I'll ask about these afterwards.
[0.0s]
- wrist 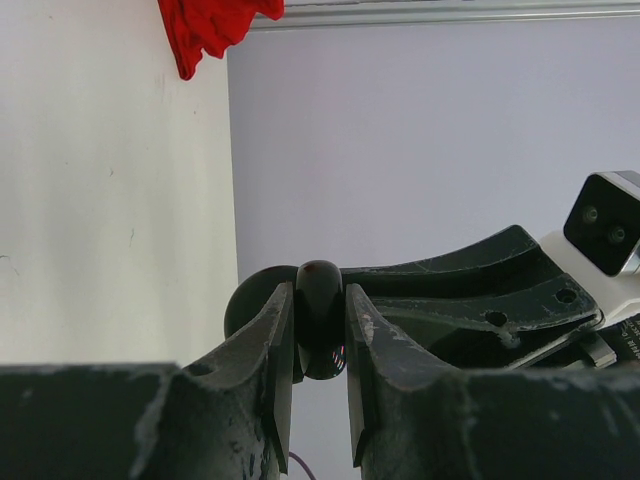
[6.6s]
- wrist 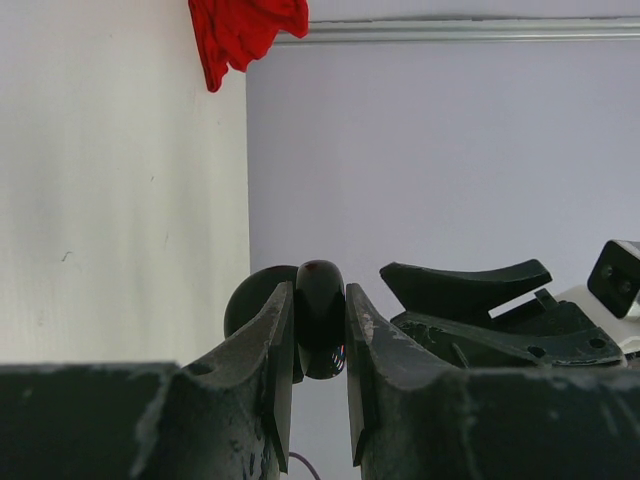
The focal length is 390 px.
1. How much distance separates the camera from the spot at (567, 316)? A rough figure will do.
250 millimetres
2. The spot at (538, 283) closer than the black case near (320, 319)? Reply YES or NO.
NO
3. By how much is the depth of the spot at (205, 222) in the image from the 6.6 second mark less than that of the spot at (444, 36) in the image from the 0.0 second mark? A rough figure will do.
246 millimetres
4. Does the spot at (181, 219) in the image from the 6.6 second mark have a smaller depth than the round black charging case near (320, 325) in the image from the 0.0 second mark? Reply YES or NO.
NO
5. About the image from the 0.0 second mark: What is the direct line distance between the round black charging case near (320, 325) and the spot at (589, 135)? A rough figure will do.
804 millimetres
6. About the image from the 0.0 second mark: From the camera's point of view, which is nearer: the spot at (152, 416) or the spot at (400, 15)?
the spot at (152, 416)
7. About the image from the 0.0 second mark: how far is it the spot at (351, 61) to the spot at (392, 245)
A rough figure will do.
354 millimetres
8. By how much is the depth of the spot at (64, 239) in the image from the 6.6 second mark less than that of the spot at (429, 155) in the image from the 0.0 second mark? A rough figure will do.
519 millimetres
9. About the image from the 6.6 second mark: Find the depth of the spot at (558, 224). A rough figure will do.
763 millimetres
